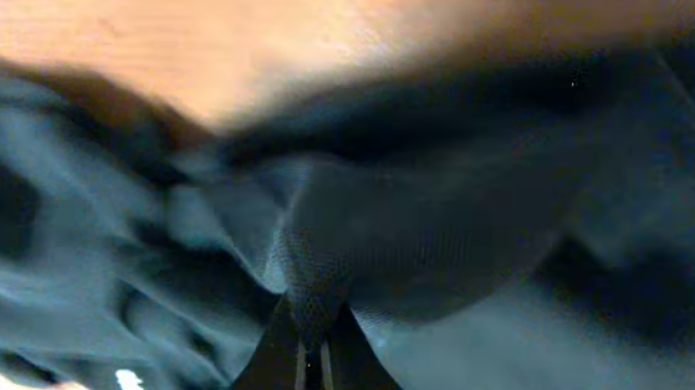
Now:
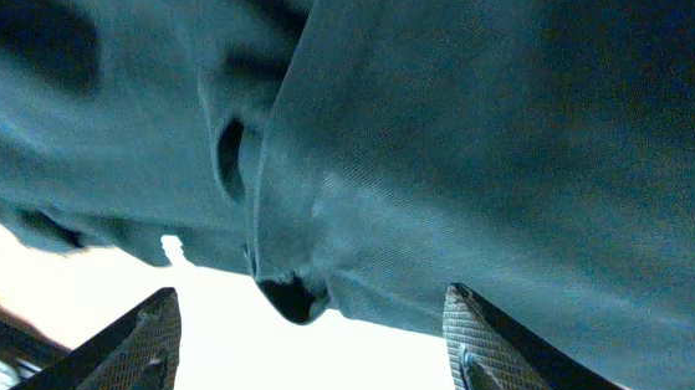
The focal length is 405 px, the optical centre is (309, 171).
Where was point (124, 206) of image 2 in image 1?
[77, 351]
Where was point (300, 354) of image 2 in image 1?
out of view
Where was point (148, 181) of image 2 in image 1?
[92, 329]
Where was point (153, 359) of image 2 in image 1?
on the gripper
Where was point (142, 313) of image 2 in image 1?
on the gripper
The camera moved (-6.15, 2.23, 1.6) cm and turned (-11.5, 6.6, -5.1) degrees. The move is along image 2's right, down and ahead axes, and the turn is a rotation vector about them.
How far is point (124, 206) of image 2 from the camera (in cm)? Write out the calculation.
Match in image 1: (77, 351)
Lens distortion: small
Without the rotation = (77, 351) rotated by (11.5, -6.6, 5.1) degrees = (16, 247)
Parallax in x = 16 - 124 = -108 px
Pixels from centre = 16 - 309 = -293 px
Depth = (focal length * move right - pixels from centre * move ahead) / parallax = (405 * (-6.15) - (-293) * 1.6) / (-108) = (-2490.75 - (-468.8)) / (-108) = -2021.95 / (-108) = 18.7 cm
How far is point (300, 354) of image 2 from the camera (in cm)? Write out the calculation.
Match in image 1: out of view, so can't triangulate
Depth by eye ≈ 23.6 cm
